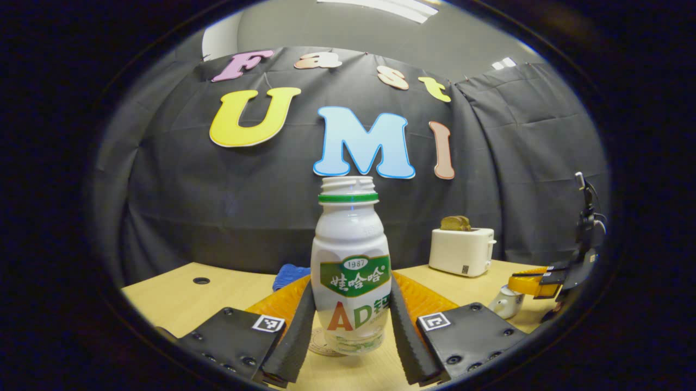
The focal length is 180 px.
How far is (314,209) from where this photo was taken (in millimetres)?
530

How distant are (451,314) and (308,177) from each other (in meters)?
0.530

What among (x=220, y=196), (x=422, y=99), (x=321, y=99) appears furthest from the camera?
(x=422, y=99)

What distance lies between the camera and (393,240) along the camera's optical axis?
1.927 ft

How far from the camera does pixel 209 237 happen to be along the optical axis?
438 millimetres

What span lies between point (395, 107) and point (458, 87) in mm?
782

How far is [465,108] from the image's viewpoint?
784 millimetres

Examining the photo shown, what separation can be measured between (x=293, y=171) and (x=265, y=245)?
28.3 centimetres

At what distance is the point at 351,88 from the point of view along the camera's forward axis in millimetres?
618

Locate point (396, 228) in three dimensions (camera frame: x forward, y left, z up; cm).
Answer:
(59.1, -17.2, -12.1)

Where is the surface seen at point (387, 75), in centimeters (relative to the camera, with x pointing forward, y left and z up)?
(68.3, -21.1, 74.9)

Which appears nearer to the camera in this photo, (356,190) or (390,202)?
(356,190)

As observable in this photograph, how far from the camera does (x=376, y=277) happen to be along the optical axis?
9.4cm

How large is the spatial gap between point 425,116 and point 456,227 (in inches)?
23.65

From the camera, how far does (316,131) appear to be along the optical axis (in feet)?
1.831

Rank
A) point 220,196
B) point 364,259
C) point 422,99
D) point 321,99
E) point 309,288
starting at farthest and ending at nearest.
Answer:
point 422,99 > point 321,99 > point 220,196 > point 309,288 > point 364,259

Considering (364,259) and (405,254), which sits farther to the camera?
(405,254)

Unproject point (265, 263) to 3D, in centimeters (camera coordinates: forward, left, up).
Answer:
(48.8, 26.9, -24.1)

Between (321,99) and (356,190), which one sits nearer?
(356,190)

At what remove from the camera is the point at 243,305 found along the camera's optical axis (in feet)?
0.914

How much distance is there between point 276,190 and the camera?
1.665 ft

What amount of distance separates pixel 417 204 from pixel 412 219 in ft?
0.218

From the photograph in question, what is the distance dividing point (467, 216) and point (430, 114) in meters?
0.601
